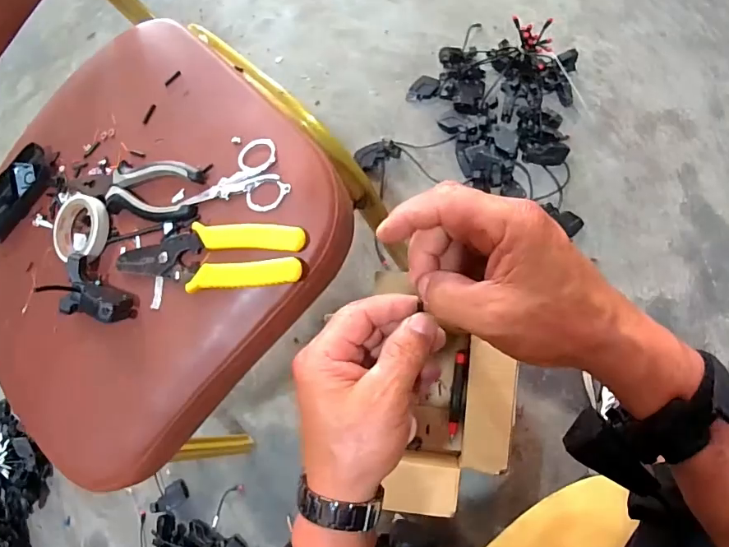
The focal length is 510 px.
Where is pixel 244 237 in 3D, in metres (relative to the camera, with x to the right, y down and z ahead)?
(-0.090, -0.028, 0.372)

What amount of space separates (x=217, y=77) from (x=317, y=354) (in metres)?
0.282

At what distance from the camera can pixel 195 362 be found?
374 millimetres

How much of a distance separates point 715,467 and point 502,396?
40.4 cm

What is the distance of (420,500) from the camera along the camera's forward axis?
619 mm

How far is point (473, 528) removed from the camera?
0.721 metres

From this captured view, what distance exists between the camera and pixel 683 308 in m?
0.733

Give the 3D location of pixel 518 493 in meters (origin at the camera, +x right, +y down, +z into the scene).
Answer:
(0.244, 0.349, 0.727)

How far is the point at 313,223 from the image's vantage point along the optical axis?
1.237ft

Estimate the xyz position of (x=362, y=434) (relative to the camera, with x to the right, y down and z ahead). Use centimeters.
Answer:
(-0.2, 8.7, 26.8)

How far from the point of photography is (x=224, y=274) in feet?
1.203

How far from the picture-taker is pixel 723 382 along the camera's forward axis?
226 mm

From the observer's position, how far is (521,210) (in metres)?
0.243

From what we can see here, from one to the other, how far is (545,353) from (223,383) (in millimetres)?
256

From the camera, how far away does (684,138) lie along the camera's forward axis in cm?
77.4
